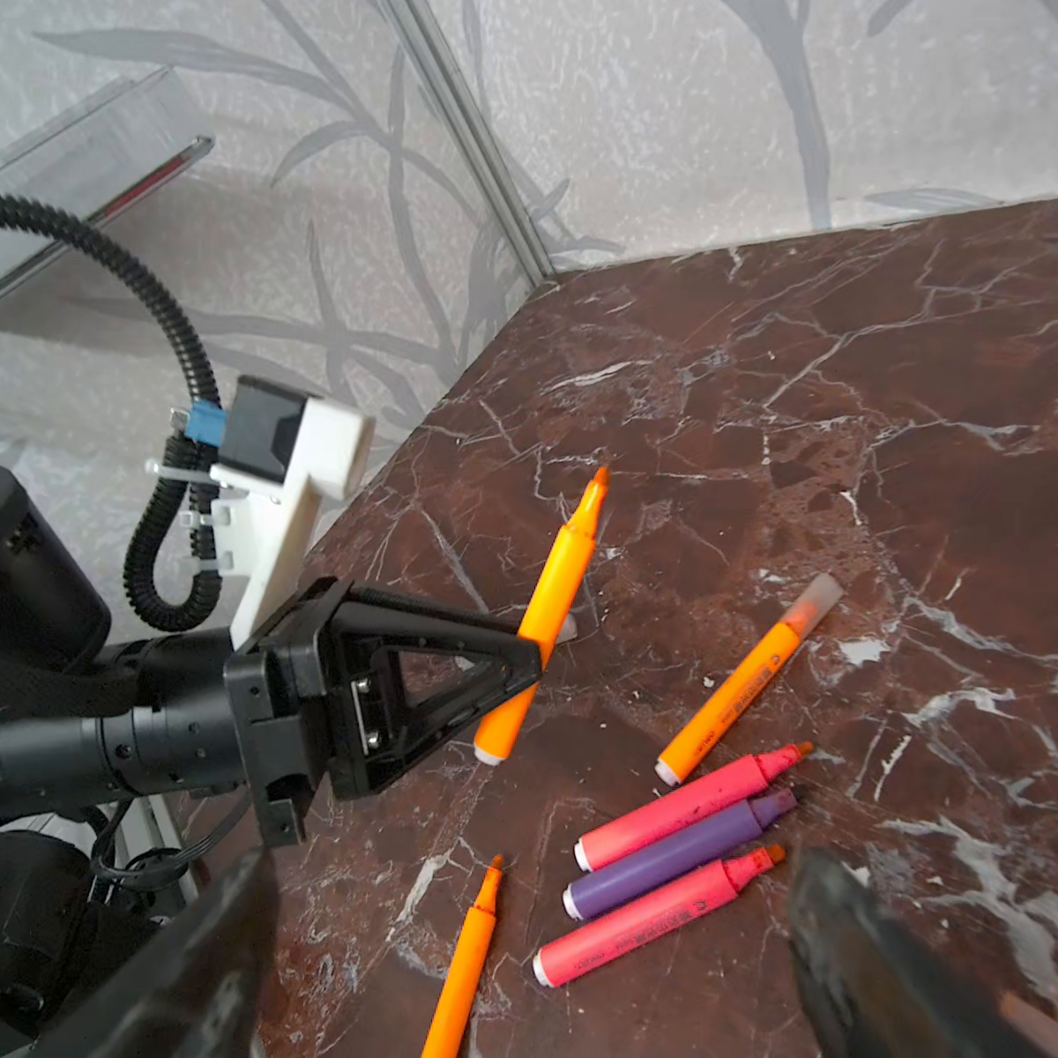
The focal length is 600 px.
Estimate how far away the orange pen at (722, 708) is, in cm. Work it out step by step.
Actual size: about 13.5 cm
Edges: (662, 779), (834, 579)
Size in pixels = sqrt((834 - 662)^2 + (779 - 579)^2) = 264 px
Distance from the camera = focal length * actual size / size in pixels = 600 * 13.5 / 264 = 30.7 cm
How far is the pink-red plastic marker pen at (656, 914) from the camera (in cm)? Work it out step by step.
Actual size: about 12.3 cm
Edges: (535, 975), (783, 851)
Size in pixels = sqrt((783 - 535)^2 + (975 - 851)^2) = 277 px
Distance from the camera = focal length * actual size / size in pixels = 600 * 12.3 / 277 = 26.6 cm
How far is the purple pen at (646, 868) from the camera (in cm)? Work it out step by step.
Actual size: about 11.7 cm
Edges: (565, 908), (795, 798)
Size in pixels = sqrt((795 - 565)^2 + (908 - 798)^2) = 255 px
Distance from the camera = focal length * actual size / size in pixels = 600 * 11.7 / 255 = 27.5 cm
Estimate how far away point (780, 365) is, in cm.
46.3
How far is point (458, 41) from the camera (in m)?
0.682
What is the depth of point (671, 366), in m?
0.535
